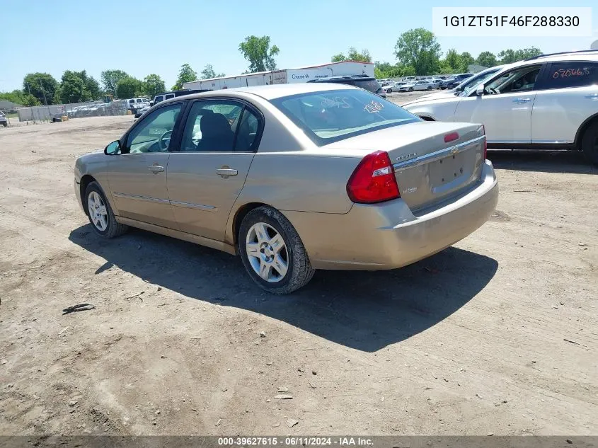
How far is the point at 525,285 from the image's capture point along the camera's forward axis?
3.94m

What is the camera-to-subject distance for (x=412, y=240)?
11.3ft

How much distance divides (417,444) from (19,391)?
2.47 metres

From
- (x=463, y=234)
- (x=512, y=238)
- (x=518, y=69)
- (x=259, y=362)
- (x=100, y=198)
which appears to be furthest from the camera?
(x=518, y=69)

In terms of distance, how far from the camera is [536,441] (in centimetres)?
236

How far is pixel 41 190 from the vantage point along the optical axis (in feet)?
31.9

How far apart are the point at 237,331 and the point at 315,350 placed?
0.65 metres

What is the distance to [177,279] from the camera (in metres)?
4.72

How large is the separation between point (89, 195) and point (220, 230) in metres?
2.71

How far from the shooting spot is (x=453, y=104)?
29.6ft

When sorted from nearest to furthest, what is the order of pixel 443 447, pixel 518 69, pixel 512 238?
pixel 443 447 < pixel 512 238 < pixel 518 69

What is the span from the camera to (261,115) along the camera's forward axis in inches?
161

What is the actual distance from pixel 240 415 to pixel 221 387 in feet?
1.02

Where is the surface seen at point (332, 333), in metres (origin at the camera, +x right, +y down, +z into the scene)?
(0.23, 0.76, 3.48)

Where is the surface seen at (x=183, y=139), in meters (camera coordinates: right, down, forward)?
(-1.10, -0.81, 4.75)

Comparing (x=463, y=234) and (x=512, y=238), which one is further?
(x=512, y=238)

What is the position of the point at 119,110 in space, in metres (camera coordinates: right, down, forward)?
(-21.48, -13.59, 60.06)

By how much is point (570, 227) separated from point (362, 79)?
512 inches

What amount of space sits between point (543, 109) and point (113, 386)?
7.43m

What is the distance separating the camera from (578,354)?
9.87ft

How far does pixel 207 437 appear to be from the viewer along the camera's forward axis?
8.54ft

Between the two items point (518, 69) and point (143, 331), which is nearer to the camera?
point (143, 331)

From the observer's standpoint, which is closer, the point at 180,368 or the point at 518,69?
the point at 180,368
